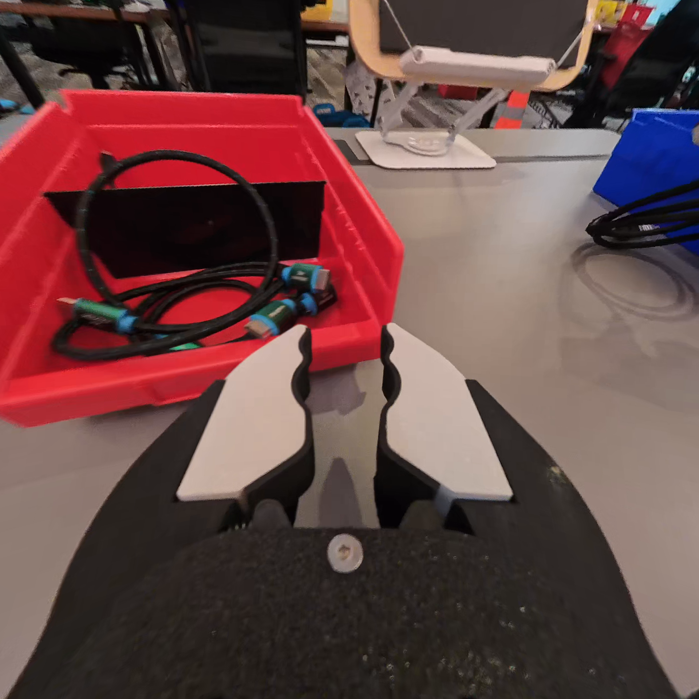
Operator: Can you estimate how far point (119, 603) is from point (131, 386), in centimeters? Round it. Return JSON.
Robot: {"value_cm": 13}
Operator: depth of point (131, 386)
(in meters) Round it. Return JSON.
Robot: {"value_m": 0.15}
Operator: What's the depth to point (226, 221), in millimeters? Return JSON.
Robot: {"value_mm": 254}
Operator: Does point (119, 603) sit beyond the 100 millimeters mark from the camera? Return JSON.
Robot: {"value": false}
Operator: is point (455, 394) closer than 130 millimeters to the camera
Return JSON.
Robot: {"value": true}
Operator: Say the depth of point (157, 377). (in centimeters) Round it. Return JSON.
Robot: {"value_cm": 15}
